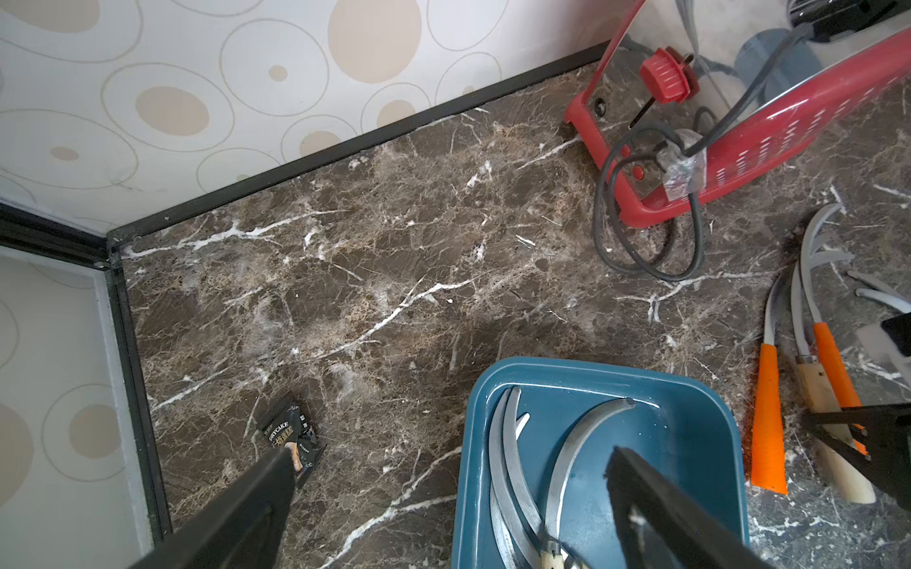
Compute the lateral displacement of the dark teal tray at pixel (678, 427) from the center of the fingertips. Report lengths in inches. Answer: right: 9.5 inches
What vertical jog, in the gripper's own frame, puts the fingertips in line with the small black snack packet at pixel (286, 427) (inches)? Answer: down: 7.4 inches
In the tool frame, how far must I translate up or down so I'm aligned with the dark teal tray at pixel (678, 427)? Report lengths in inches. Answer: down: 7.6 inches
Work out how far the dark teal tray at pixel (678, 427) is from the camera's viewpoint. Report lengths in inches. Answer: approximately 13.3 inches
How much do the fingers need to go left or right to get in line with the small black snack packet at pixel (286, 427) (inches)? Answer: left: 6.8 inches
